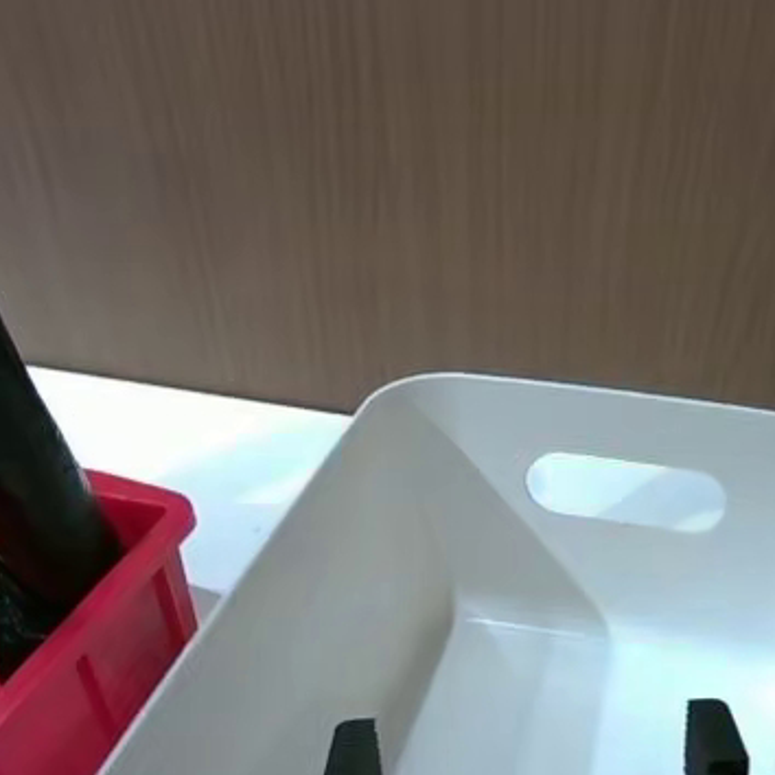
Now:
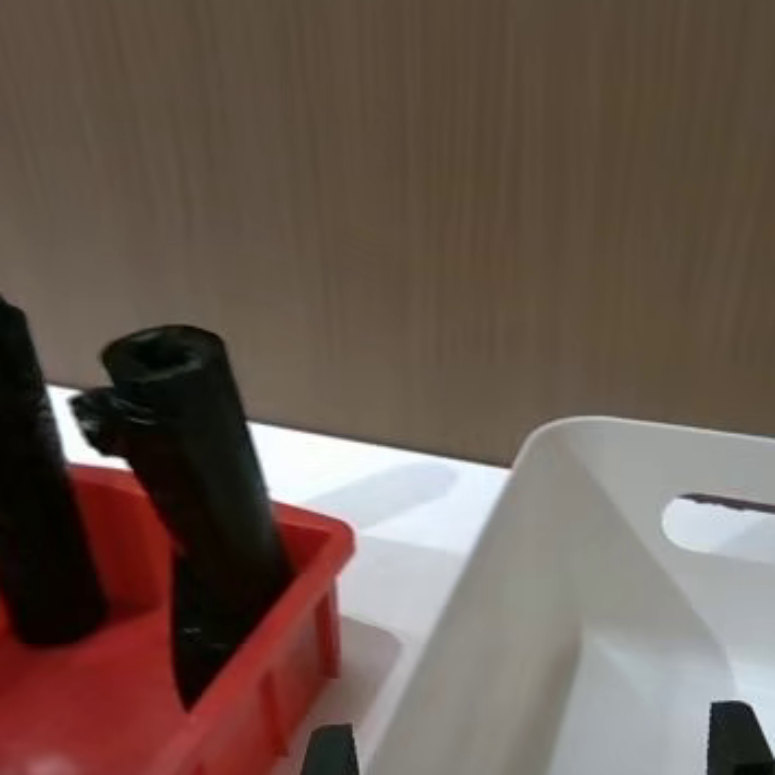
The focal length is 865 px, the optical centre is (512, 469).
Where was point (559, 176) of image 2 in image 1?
[425, 106]
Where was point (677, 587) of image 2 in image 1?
[550, 551]
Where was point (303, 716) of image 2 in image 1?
[145, 699]
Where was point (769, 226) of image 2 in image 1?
[652, 155]
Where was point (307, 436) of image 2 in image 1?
[186, 395]
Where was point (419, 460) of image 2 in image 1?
[309, 418]
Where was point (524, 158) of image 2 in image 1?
[387, 87]
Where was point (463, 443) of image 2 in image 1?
[354, 398]
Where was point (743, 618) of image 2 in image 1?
[621, 581]
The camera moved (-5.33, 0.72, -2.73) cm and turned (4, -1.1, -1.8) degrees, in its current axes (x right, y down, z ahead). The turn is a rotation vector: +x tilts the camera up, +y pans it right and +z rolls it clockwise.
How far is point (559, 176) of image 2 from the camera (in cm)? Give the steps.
Match in image 1: (425, 106)
Lens distortion: small
Without the rotation = (425, 106) rotated by (-4, 1.1, 1.8) degrees = (454, 173)
Shift in x = 454 - 559 = -105 px
Pixels from centre = 454 - 512 = -58 px
Depth = (focal length * move right - pixels from centre * move ahead) / shift = (865 * (-5.33) - (-58) * (-2.73)) / (-105) = (-4610.45 - 158.34) / (-105) = -4768.79 / (-105) = 45.4 cm
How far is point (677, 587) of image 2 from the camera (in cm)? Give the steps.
Match in image 1: (550, 551)
Lens distortion: small
Without the rotation = (550, 551) rotated by (-4, 1.1, 1.8) degrees = (564, 614)
Shift in x = 564 - 677 = -113 px
Pixels from centre = 564 - 512 = 52 px
Depth = (focal length * move right - pixels from centre * move ahead) / shift = (865 * (-5.33) - 52 * (-2.73)) / (-113) = (-4610.45 - (-141.96)) / (-113) = -4468.49 / (-113) = 39.5 cm
